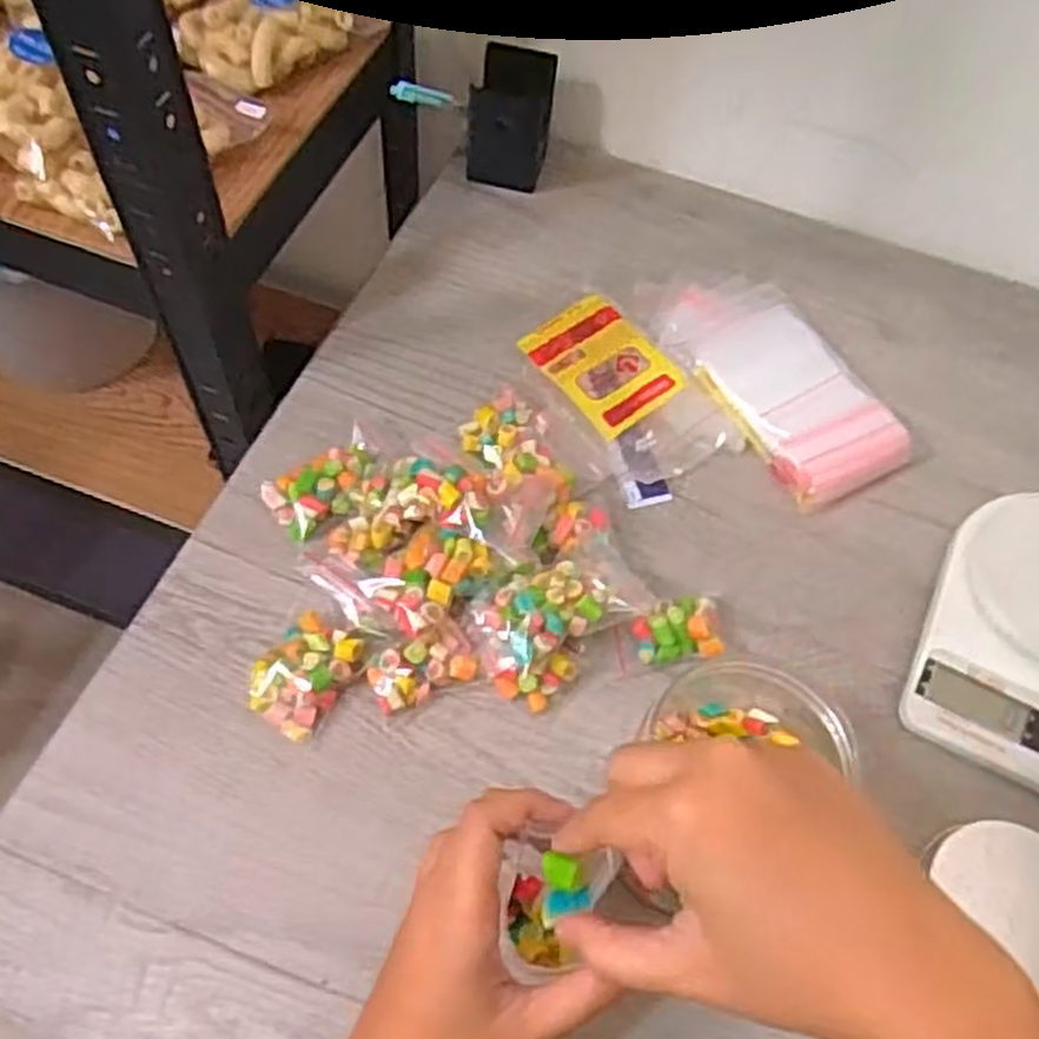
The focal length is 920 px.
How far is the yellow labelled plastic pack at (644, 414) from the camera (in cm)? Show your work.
Opposite edges: (547, 320), (671, 499)
Real span ≈ 14.3 cm
Span in the image = sqrt((671 - 547)^2 + (499 - 320)^2) = 218 px
Distance = focal length * real span / span in the image = 920 * 14.3 / 218 = 60.3 cm
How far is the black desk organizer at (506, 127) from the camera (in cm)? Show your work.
Opposite edges: (520, 46), (500, 188)
Real span ≈ 10.8 cm
Span in the image = sqrt((520 - 500)^2 + (188 - 46)^2) = 143 px
Distance = focal length * real span / span in the image = 920 * 10.8 / 143 = 69.5 cm
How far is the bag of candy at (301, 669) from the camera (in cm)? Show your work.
Opposite edges: (350, 629), (269, 724)
Real span ≈ 6.6 cm
Span in the image = sqrt((350 - 269)^2 + (724 - 629)^2) = 125 px
Distance = focal length * real span / span in the image = 920 * 6.6 / 125 = 48.6 cm
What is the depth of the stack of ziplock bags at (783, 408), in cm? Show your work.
Opposite edges: (694, 285), (868, 485)
Real span ≈ 18.1 cm
Span in the image = sqrt((868 - 694)^2 + (485 - 285)^2) = 265 px
Distance = focal length * real span / span in the image = 920 * 18.1 / 265 = 62.8 cm
